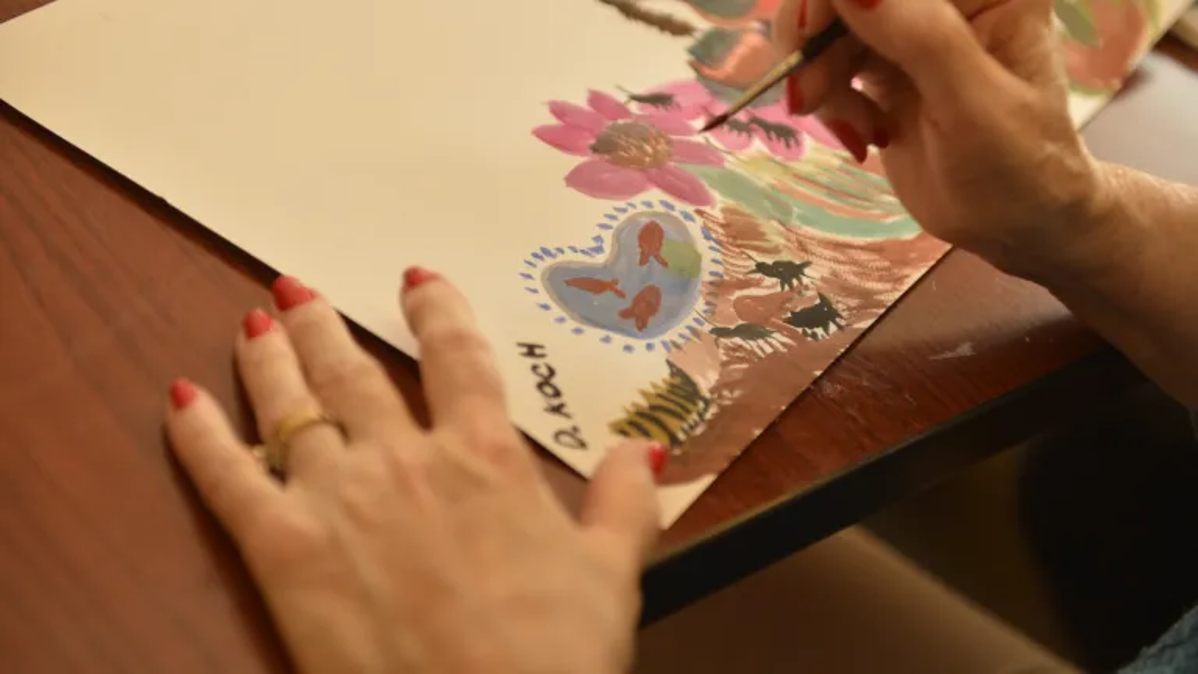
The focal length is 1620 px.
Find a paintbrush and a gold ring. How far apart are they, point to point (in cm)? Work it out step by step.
Paintbrush: pixel (782, 70), depth: about 48.8 cm
Gold ring: pixel (287, 434), depth: about 40.2 cm
Difference across the image: about 16.8 cm
Depth difference = 48.8 - 40.2 = 8.6 cm
Total distance = sqrt(difference across the image^2 + depth difference^2) = sqrt(16.8^2 + 8.6^2) = 18.9 cm
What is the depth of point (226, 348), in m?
0.426
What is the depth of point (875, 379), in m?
0.464
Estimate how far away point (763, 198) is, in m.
0.511
